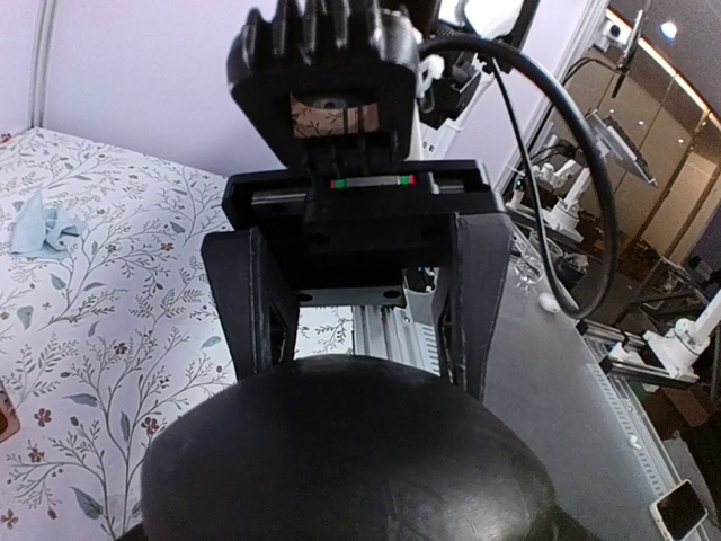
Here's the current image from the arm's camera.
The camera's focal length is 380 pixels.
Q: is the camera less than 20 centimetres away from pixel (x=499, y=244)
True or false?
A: true
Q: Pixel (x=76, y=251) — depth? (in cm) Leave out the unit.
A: 38.1
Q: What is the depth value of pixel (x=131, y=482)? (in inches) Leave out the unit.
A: 8.8
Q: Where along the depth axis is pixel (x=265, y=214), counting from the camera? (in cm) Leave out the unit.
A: 14.0
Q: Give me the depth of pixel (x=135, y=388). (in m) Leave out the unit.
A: 0.289
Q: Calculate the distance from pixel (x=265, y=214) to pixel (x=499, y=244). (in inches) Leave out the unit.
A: 3.3
